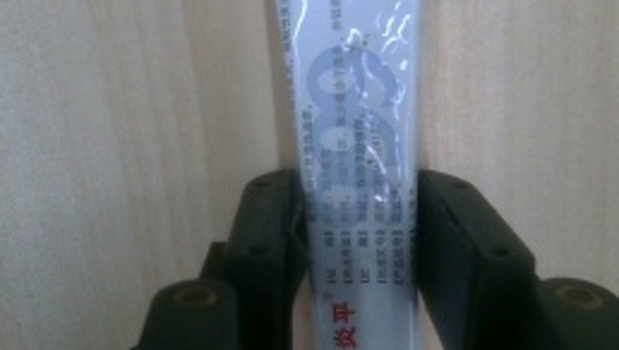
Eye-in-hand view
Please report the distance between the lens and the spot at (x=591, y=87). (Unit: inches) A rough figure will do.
~4 inches
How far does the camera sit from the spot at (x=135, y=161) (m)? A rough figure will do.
~0.10 meters
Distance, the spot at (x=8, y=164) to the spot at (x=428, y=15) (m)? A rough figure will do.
~0.09 meters
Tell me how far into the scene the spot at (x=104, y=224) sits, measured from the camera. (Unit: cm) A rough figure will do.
~11 centimeters
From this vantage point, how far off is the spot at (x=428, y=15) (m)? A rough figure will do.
~0.10 meters
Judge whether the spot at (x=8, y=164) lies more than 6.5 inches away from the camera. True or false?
False
